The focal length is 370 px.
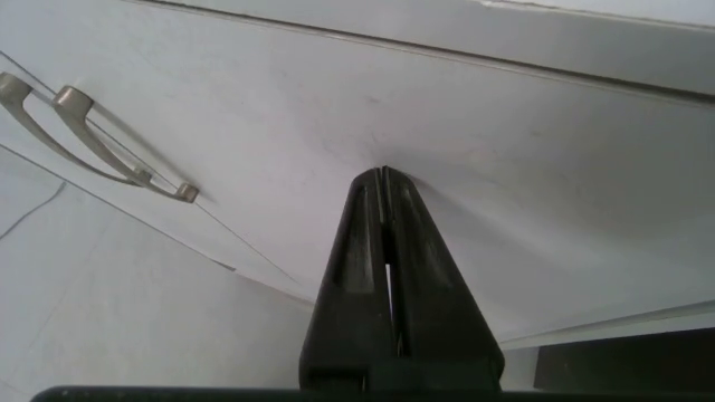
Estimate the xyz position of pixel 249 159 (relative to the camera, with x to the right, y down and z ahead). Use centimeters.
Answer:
(-4.8, -1.8, 16.5)

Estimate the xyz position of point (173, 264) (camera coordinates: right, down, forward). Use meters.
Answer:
(-0.481, 0.173, 0.966)

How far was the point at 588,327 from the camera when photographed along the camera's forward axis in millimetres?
193

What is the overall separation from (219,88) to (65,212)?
1.251 metres

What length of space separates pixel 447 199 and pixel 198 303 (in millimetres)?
935

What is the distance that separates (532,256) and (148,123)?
0.580 feet

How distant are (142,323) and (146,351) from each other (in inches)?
2.76

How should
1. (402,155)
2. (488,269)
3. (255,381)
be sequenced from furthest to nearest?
(255,381)
(488,269)
(402,155)

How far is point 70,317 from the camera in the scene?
3.102 feet

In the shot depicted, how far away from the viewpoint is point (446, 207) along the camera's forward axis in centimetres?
13.3

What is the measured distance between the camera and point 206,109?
13.8 centimetres

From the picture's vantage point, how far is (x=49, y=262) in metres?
1.015

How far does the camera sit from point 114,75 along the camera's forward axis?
0.141 meters

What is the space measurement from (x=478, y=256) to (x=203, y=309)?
898mm

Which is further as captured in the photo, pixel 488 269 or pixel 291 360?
pixel 291 360

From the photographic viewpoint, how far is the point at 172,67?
0.122 meters

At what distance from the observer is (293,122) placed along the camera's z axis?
12.2 cm

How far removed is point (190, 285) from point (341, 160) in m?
0.937

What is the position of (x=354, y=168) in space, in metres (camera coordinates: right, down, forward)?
(0.000, -0.011, 0.134)

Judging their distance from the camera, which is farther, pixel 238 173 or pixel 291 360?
pixel 291 360

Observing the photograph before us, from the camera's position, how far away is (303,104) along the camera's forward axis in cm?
11.0

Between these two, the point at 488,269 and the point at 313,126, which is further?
the point at 488,269

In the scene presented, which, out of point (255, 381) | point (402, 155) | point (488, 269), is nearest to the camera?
point (402, 155)
